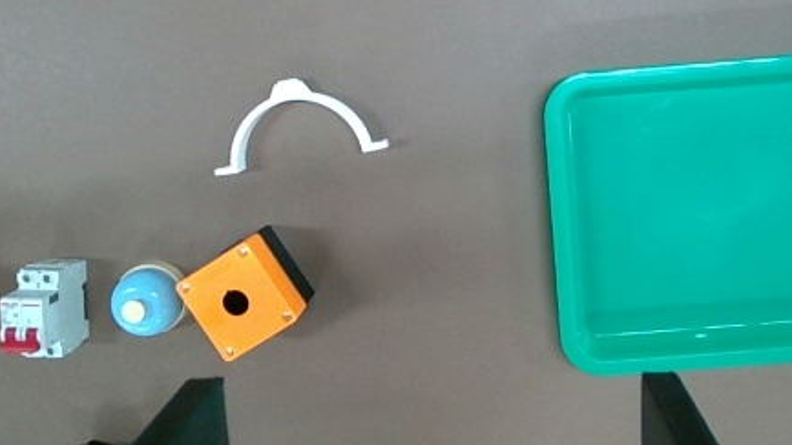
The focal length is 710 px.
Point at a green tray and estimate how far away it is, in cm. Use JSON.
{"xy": [750, 208], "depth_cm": 61.7}
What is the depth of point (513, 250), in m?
0.628
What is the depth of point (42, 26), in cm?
61.5
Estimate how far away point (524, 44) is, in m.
0.607
